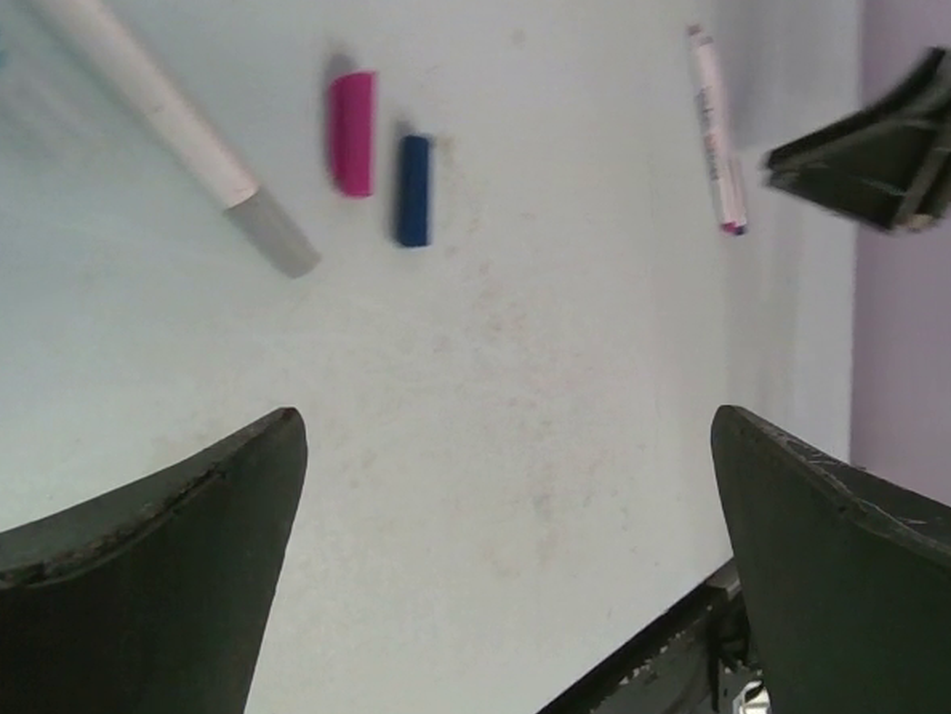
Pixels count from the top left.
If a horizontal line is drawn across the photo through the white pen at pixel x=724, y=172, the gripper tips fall below it.
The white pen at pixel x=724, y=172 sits 14.3 inches from the gripper's fingertips.
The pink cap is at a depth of 9.0 inches.
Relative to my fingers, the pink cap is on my left.
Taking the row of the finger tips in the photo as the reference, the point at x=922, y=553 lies below it.
